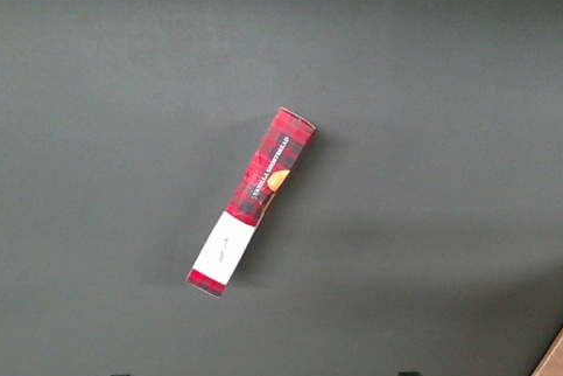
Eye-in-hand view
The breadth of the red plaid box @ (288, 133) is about 3.6 centimetres.
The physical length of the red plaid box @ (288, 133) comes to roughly 21.4 centimetres.
